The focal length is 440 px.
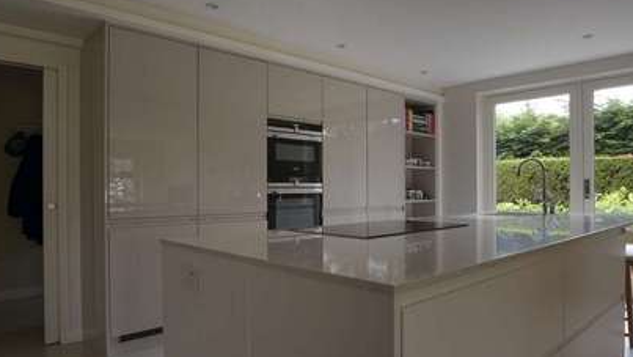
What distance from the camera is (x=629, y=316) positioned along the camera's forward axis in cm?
280

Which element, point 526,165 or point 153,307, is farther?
point 526,165

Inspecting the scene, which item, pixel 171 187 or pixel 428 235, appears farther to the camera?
pixel 171 187

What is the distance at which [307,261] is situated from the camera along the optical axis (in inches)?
47.3

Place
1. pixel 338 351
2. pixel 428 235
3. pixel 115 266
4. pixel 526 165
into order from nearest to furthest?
pixel 338 351, pixel 428 235, pixel 115 266, pixel 526 165

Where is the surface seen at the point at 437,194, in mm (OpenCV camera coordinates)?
(1524, 200, 5384)

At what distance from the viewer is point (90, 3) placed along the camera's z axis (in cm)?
290

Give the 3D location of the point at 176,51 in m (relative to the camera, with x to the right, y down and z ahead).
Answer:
(-0.99, -0.90, 3.26)

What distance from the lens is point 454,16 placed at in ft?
10.5

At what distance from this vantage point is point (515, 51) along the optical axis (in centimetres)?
394

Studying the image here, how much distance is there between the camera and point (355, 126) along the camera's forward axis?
176 inches

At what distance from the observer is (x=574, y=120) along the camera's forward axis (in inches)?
175

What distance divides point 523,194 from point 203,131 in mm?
3671

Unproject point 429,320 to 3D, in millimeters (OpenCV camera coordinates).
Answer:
(281, 349, 1053)

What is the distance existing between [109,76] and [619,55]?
172 inches

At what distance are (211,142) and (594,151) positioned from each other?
12.4ft

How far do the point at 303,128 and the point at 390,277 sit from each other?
3.15 m

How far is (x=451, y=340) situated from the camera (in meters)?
1.13

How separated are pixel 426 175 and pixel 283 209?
240 cm

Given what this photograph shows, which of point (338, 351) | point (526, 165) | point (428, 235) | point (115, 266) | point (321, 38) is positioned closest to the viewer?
point (338, 351)

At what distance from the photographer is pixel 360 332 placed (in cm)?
102

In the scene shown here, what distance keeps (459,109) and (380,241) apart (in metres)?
4.17

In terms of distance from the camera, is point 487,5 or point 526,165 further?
point 526,165
